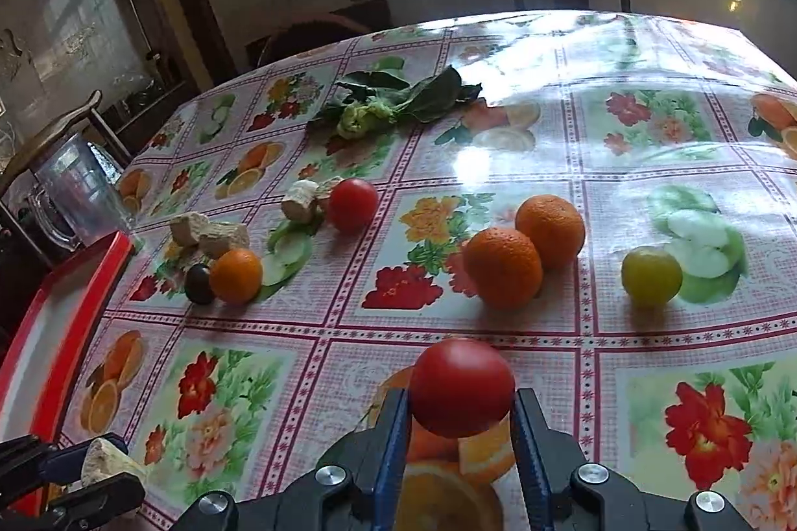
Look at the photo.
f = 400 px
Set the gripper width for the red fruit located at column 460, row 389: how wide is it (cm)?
3.1 cm
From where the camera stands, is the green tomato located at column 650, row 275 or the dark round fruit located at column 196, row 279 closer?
the green tomato
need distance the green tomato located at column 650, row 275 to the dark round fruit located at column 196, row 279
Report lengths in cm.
25.8 cm
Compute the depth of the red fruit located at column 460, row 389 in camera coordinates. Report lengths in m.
0.110 m
